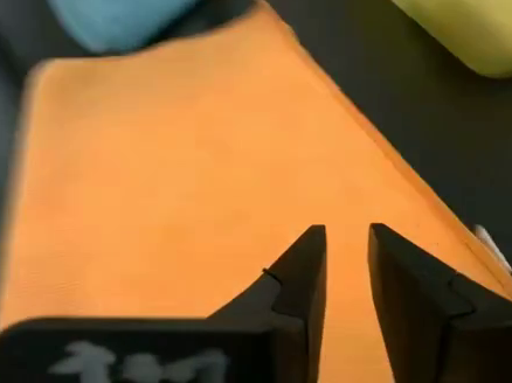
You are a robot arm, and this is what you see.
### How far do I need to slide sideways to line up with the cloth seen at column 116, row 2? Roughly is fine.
left: 7 inches

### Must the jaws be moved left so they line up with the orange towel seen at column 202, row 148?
yes

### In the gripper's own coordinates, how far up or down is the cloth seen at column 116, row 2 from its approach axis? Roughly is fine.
up: 3 inches

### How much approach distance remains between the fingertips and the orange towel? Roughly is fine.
5 inches

